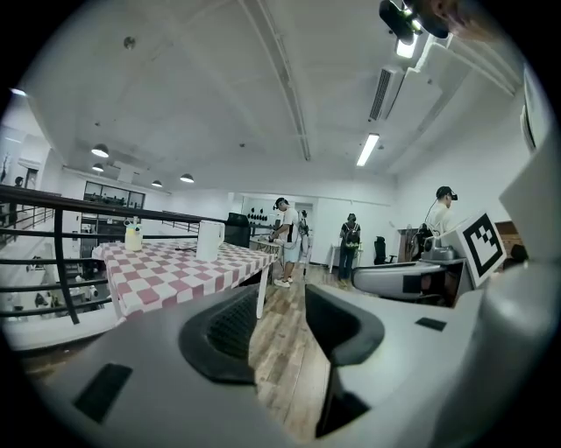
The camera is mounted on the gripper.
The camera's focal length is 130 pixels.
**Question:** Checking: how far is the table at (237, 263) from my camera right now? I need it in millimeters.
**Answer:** 837 millimeters

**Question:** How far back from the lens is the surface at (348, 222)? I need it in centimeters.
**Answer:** 291.6 centimeters

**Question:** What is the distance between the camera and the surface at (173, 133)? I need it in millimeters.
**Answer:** 3017 millimeters

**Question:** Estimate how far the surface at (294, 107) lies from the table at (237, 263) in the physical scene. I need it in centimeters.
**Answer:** 292.0 centimeters

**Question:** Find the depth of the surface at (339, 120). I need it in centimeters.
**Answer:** 225.6 centimeters

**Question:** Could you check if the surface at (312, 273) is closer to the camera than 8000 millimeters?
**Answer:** Yes

